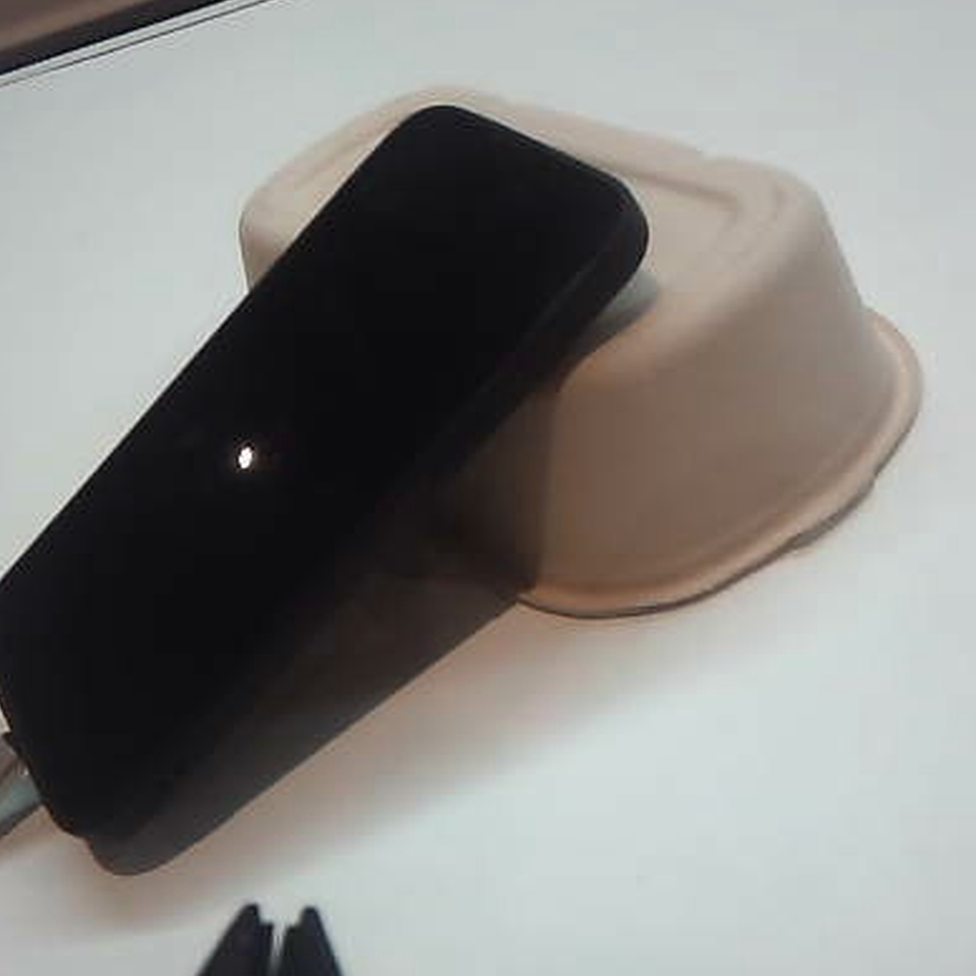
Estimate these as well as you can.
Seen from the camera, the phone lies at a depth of 23.3 cm.
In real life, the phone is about 16.5 cm long.
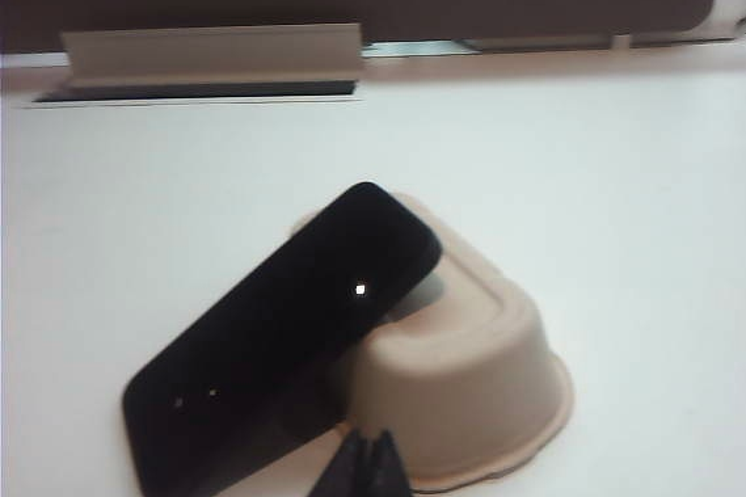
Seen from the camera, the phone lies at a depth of 25.5 cm.
